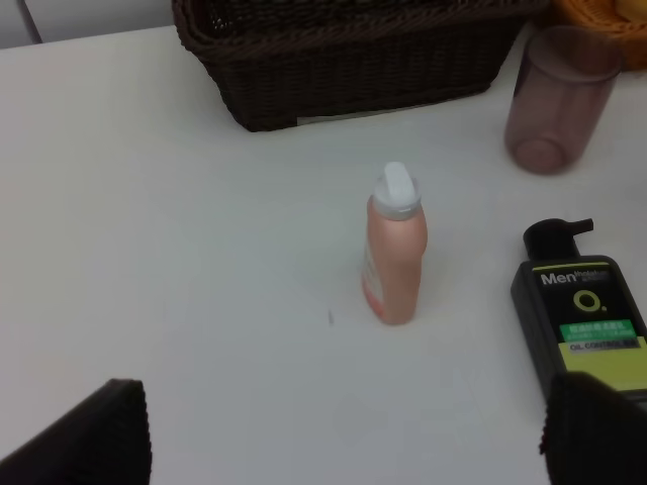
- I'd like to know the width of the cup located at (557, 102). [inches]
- 2.5 in.
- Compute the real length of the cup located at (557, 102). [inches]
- 4.4 in.
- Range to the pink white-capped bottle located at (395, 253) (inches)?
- 14.0 in.
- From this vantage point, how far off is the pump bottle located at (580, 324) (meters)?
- 0.371 m.
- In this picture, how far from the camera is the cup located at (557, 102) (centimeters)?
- 43.4 cm.
